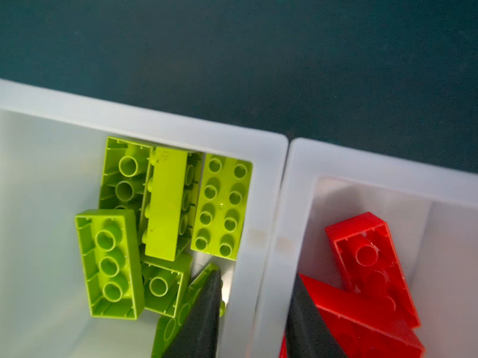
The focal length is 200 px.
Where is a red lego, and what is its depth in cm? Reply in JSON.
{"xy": [359, 236], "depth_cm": 11.2}
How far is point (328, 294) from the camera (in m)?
0.110
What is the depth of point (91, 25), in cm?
15.0
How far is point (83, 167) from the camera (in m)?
0.116
